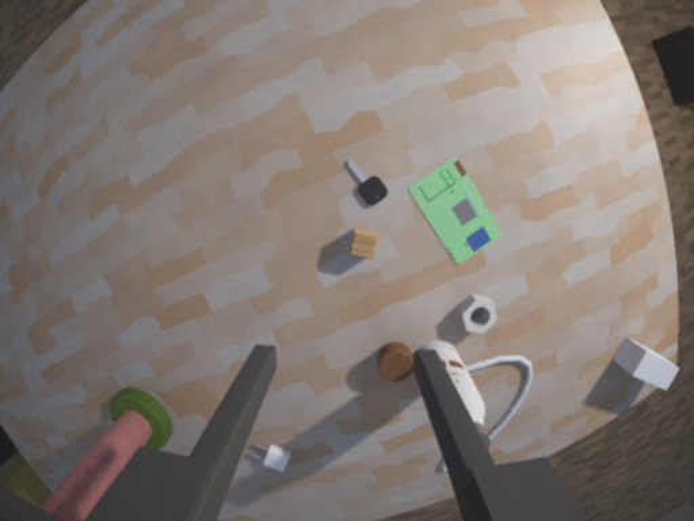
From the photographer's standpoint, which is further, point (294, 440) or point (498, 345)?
point (294, 440)

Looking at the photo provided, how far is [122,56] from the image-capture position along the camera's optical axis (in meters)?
0.279

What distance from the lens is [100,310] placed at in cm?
34.3

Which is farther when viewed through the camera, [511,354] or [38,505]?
[38,505]

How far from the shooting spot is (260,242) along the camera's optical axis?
32.0cm

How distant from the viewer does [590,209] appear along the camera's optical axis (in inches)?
11.90

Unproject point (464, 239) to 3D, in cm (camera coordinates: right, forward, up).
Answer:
(10.9, 31.3, 1.9)

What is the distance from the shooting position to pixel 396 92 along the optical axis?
286 mm

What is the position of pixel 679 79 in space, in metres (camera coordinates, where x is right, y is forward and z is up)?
(1.194, 0.731, 0.649)

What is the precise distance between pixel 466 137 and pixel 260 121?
187 mm

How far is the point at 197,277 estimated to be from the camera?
33.0 cm

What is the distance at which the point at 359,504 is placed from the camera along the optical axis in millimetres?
396

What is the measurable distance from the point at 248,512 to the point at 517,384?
411 millimetres

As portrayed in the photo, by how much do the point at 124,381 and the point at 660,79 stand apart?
5.638ft

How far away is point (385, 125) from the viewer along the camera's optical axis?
294 millimetres

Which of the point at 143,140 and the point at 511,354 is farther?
the point at 511,354

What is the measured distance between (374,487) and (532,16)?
0.573 metres

